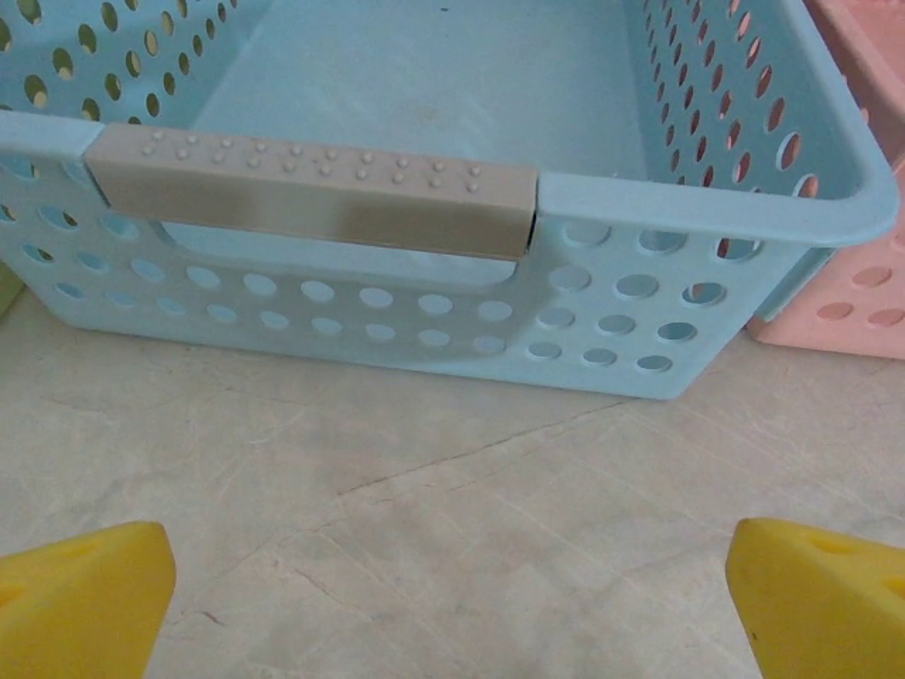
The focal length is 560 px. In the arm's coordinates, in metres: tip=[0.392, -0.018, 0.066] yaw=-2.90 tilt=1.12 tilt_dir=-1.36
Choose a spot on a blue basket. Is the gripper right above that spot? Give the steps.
Blue basket: pixel (683, 128)
Spot straight below the gripper: (437, 616)
Gap right in the image ≈ 0.086 m
Gap up in the image ≈ 0.153 m
Image right, in the arm's axes = (cos(yaw), sin(yaw)) = (cos(-2.90), sin(-2.90)) = (-0.971, -0.239)
Image up, in the arm's axes = (-sin(yaw), cos(yaw)) = (0.239, -0.971)
Move = gap right × image right + gap up × image up = 0.086 × (-0.971, -0.239) + 0.153 × (0.239, -0.971) = (-0.047, -0.169) m
New position = tip + move = (0.392, -0.018) + (-0.047, -0.169) = (0.345, -0.187) m
Length of the move = √((-0.047)² + (-0.169)²) = 0.175 m
Lined up (within 0.02 m)? 0.175 ≥ 0.02, so no
